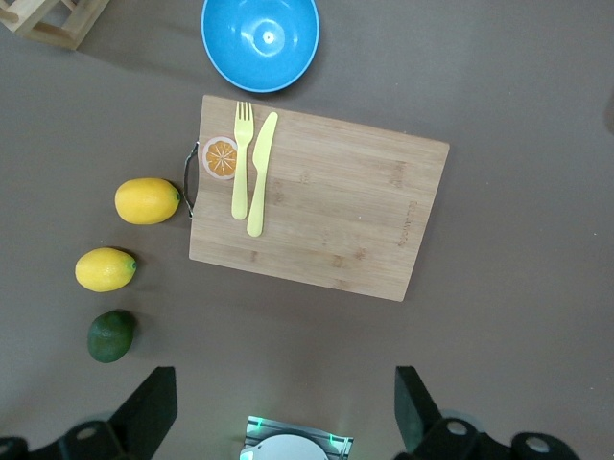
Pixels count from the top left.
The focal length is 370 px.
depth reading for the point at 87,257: 20.8 inches
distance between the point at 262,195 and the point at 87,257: 10.5 inches
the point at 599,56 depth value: 17.9 inches
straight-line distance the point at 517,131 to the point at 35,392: 35.2 inches
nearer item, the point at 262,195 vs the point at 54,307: The point at 262,195
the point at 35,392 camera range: 26.2 inches
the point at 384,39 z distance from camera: 18.1 inches
